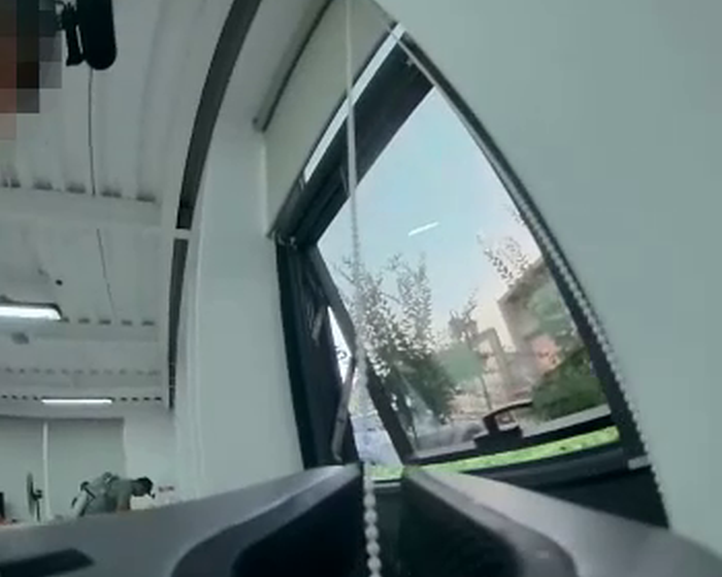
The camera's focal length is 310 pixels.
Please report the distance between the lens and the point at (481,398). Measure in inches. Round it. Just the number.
24

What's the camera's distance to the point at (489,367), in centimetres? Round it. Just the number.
59

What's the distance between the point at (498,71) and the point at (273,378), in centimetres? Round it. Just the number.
80

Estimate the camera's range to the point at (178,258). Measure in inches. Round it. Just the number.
87

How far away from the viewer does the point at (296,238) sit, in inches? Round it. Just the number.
39

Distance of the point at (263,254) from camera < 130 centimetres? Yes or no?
Yes.

